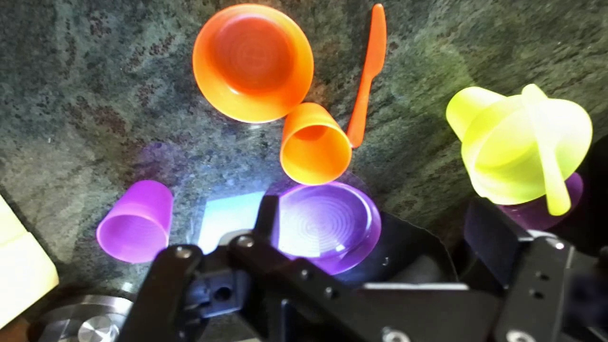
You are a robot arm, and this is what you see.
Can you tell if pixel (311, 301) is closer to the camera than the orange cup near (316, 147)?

yes

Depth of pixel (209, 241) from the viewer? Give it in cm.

Close to 53.2 centimetres.

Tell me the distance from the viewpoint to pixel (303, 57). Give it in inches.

14.6 inches.

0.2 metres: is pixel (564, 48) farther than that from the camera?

yes

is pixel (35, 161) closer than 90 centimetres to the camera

yes

